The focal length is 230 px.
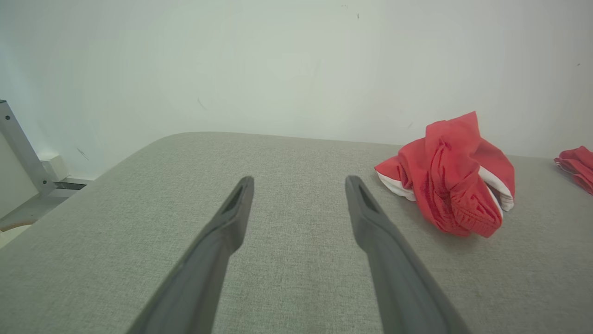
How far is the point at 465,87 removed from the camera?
556mm

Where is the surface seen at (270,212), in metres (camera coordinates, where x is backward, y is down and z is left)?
(-0.266, 0.042, 0.031)

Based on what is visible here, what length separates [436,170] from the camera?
24.0cm

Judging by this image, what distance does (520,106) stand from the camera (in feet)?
1.85

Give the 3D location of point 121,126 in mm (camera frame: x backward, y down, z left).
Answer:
(-676, -158, 545)

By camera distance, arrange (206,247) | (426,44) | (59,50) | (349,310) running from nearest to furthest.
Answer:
1. (206,247)
2. (349,310)
3. (426,44)
4. (59,50)

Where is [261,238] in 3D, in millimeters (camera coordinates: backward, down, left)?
(-236, 64, 38)

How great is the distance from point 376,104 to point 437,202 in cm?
42.3

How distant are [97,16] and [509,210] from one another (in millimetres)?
936

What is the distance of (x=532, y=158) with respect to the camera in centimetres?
45.0

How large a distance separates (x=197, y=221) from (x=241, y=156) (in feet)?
0.53

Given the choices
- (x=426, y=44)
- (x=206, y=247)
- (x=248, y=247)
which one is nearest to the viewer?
(x=206, y=247)

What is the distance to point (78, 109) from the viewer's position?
65.4 cm

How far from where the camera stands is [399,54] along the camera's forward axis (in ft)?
1.75

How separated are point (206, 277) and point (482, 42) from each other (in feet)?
2.38

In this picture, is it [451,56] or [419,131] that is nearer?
[451,56]

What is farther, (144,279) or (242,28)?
(242,28)

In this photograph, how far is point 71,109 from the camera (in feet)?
2.15

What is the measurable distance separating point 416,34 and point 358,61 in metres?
0.14

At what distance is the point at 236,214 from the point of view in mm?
84

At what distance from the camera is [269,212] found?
266 mm

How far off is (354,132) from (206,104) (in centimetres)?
42.3
